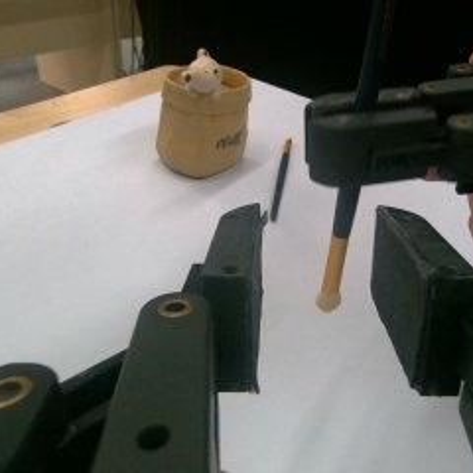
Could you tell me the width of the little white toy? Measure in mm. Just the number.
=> 27
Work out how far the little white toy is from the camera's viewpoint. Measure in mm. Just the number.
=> 321
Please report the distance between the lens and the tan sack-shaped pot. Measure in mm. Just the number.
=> 354
